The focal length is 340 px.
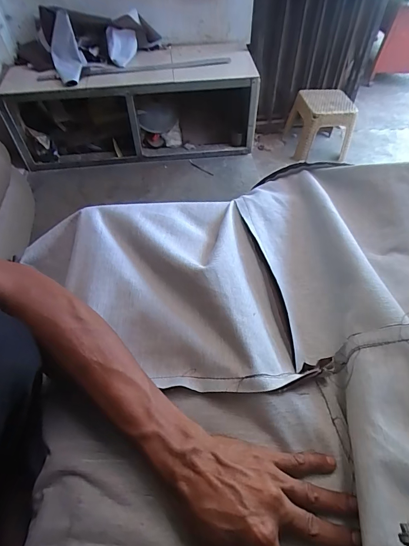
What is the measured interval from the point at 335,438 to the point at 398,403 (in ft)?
0.238

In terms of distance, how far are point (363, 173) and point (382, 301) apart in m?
0.264

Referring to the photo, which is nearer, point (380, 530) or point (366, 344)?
point (380, 530)

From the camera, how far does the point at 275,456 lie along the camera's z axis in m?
0.317

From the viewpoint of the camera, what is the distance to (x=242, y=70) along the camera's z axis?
1520 millimetres

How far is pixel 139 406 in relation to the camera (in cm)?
31.1

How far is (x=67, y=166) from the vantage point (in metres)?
1.727

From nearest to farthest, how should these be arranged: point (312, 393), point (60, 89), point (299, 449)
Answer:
point (299, 449)
point (312, 393)
point (60, 89)

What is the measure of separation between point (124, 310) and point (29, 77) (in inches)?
61.71

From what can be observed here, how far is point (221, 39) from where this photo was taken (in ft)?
5.231

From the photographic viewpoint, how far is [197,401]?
363mm

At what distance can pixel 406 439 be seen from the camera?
310 mm

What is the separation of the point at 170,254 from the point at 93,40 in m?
1.481

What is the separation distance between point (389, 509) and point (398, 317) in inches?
7.13

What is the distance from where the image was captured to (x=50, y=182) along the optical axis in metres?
1.706

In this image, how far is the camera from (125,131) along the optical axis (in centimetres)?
165.7

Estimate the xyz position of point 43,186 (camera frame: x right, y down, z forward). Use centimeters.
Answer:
(-79.7, -42.9, 168.6)

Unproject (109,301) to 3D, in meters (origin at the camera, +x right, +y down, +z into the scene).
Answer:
(-0.119, 0.036, 0.426)

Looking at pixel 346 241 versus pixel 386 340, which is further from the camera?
pixel 346 241

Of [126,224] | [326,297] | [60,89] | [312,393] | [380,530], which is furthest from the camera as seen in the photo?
[60,89]

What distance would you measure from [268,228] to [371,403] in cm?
29.4

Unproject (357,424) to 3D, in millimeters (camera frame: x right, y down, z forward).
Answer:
(147, 146, 324)
